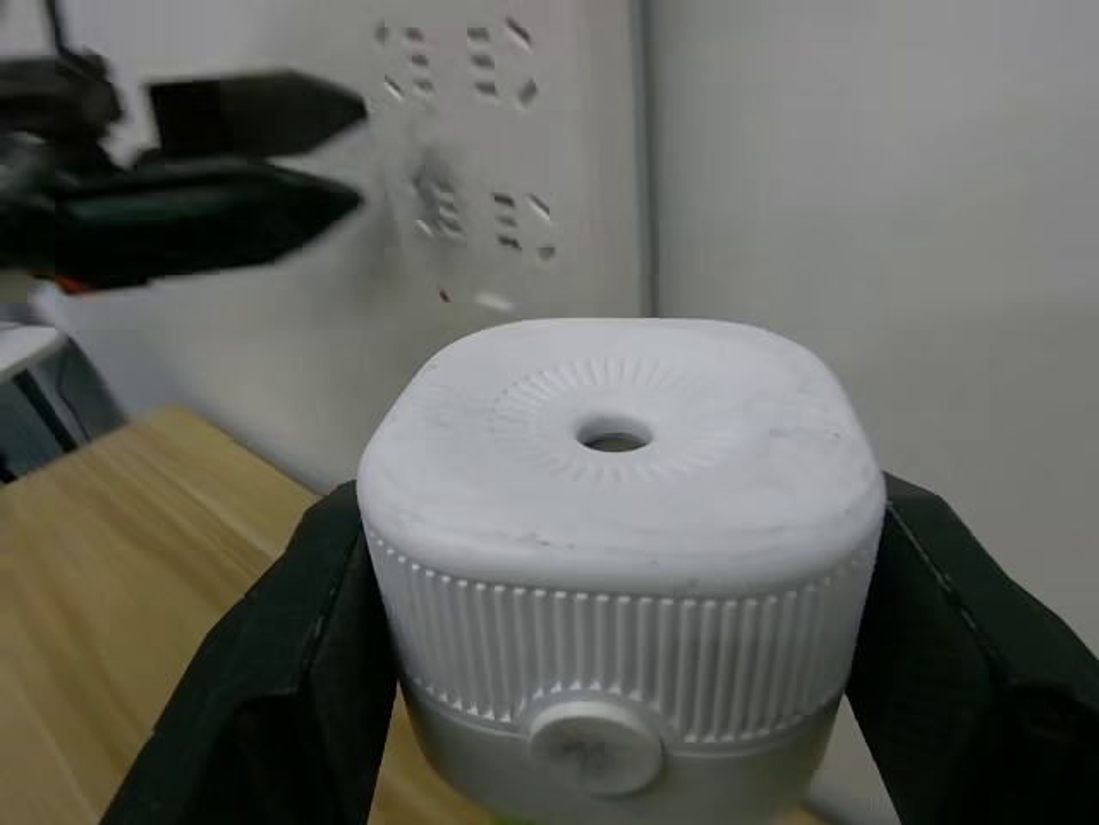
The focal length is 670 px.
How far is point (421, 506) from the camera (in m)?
0.064
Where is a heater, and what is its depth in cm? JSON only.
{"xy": [617, 547], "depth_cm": 5.9}
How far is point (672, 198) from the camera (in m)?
0.196
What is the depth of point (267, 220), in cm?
17.6
